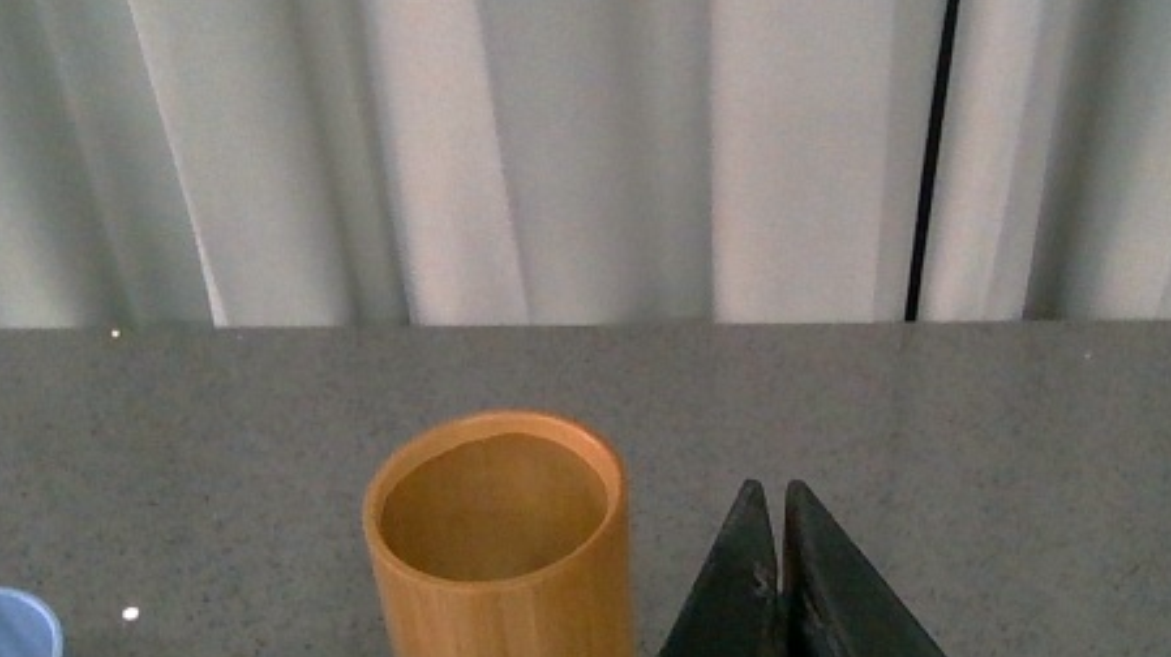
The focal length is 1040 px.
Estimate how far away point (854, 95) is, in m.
0.566
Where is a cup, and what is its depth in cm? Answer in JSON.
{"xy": [494, 517], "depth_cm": 36.4}
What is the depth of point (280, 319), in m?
0.648
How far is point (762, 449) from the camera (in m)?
0.540
